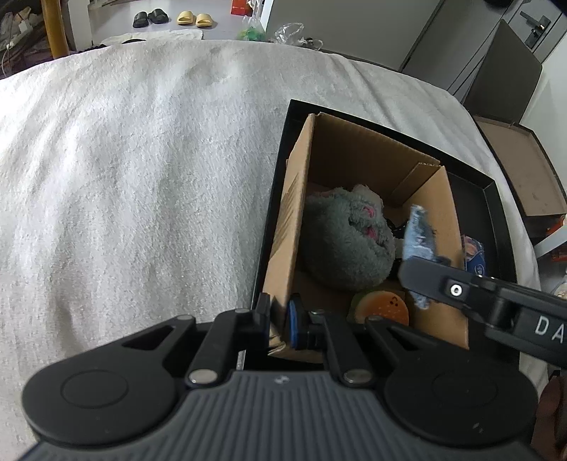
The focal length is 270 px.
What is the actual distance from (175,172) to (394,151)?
0.743ft

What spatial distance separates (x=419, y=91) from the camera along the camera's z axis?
1.558 ft

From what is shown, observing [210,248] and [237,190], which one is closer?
[210,248]

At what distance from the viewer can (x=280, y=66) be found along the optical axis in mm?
401

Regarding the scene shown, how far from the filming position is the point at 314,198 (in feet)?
0.709

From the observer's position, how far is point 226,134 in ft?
0.993

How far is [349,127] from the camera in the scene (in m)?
0.218

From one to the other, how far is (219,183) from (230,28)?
154.5 centimetres

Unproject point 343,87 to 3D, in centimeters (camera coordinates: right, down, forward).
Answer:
(11.3, -26.6, 40.9)

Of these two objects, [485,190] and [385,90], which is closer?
[485,190]

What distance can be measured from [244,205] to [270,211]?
0.035 m

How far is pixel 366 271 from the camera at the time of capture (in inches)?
7.52

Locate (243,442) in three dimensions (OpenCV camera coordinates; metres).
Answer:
(-0.007, 0.039, 0.039)

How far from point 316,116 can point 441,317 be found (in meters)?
0.202

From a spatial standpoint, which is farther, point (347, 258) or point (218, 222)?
point (218, 222)

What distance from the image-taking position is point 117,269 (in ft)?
0.679

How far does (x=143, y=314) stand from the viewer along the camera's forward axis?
19.7cm

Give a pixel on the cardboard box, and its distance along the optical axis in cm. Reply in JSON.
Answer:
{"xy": [439, 227], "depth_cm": 21.5}
